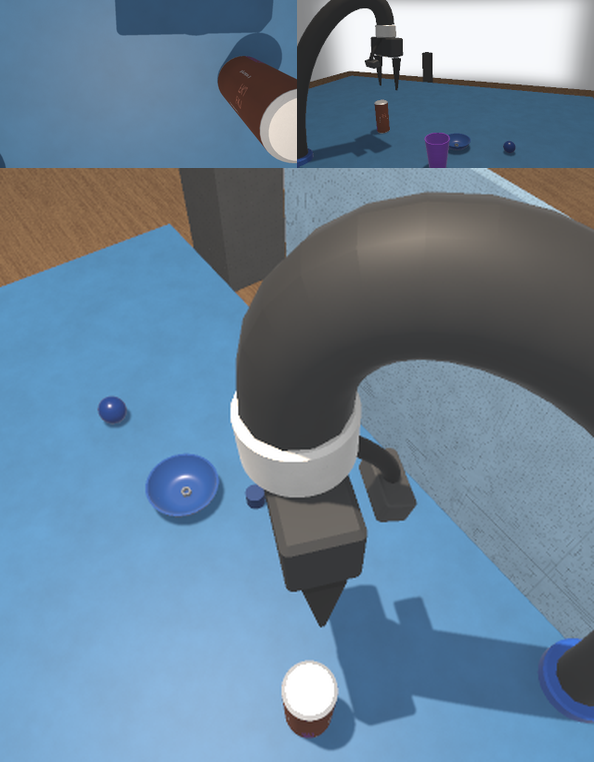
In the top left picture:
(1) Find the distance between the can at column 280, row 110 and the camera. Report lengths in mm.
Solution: about 178 millimetres
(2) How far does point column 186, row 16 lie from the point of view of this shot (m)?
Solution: about 0.294 metres
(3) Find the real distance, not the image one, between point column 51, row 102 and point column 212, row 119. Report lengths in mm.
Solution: about 181 millimetres
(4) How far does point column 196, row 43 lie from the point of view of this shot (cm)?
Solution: about 30.1 centimetres
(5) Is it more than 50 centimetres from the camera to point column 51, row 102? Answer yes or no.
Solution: no
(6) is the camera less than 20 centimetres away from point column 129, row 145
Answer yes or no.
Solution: no
